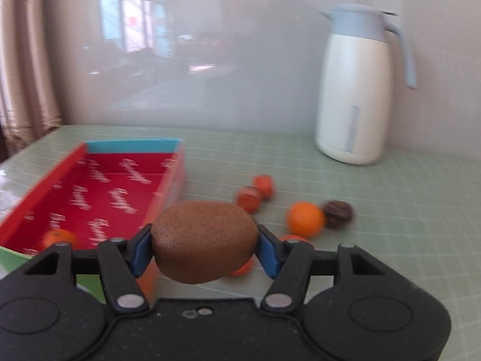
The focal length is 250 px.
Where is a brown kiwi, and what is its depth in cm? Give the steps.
Location: (205, 234)
Edge pixels: (152, 243), (257, 240)
Span in the image = sqrt((257 - 152)**2 + (243 - 240)**2) = 105 px
True span ~ 4.8 cm
Distance from the camera = focal length * true span / span in the image = 250 * 4.8 / 105 = 11.4 cm
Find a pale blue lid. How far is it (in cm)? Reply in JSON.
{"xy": [358, 24], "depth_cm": 28.0}
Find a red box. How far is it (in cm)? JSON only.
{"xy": [117, 184], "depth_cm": 36.5}
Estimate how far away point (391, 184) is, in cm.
31.4
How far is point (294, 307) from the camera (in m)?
0.05
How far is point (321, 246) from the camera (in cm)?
23.7
